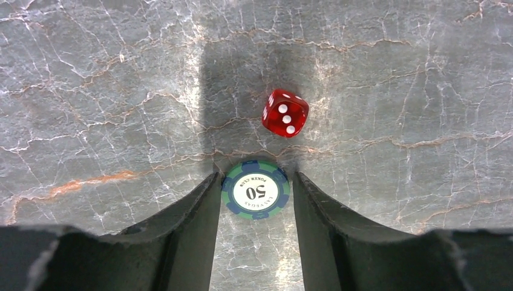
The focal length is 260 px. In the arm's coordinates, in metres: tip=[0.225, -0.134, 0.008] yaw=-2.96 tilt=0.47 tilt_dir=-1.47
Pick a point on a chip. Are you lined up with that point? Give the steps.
Chip: at (255, 191)
Spot straight below the gripper: (257, 179)
Error right in the picture ≈ -0.001 m
Error up in the picture ≈ -0.008 m
Picture right, in the arm's axes = (cos(yaw), sin(yaw)) = (cos(-2.96), sin(-2.96)) = (-0.984, -0.181)
Picture up, in the arm's axes = (-sin(yaw), cos(yaw)) = (0.181, -0.984)
Move = error right × picture right + error up × picture up = -0.001 × (-0.984, -0.181) + (-0.008) × (0.181, -0.984) = (0.000, 0.008) m
Target = tip + move = (0.225, -0.134) + (0.000, 0.008) = (0.225, -0.126) m
Distance to move = √(0.000² + 0.008²) = 0.008 m
Lined up (within 0.02 m)? 0.008 < 0.02, so yes
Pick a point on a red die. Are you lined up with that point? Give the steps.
Red die: at (285, 110)
Spot straight below the gripper: (257, 179)
Error right in the picture ≈ 0.012 m
Error up in the picture ≈ 0.045 m
Picture right, in the arm's axes = (cos(yaw), sin(yaw)) = (cos(-2.96), sin(-2.96)) = (-0.984, -0.181)
Picture up, in the arm's axes = (-sin(yaw), cos(yaw)) = (0.181, -0.984)
Move = error right × picture right + error up × picture up = 0.012 × (-0.984, -0.181) + 0.045 × (0.181, -0.984) = (-0.004, -0.046) m
Target = tip + move = (0.225, -0.134) + (-0.004, -0.046) = (0.221, -0.180) m
Distance to move = √((-0.004)² + (-0.046)²) = 0.046 m
Lined up (within 0.02 m)? 0.046 ≥ 0.02, so no
